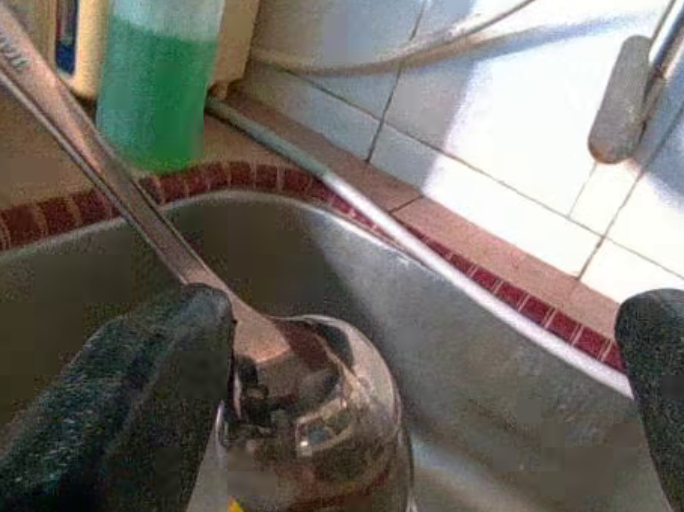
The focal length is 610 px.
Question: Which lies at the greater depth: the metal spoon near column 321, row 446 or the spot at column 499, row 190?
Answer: The spot at column 499, row 190

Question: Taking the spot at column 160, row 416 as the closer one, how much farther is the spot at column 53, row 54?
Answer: 30.4 cm

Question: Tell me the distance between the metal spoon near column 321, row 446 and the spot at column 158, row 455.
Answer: 5.1 cm

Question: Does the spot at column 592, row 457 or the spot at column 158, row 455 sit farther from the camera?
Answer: The spot at column 592, row 457

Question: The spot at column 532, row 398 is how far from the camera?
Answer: 36.8 cm

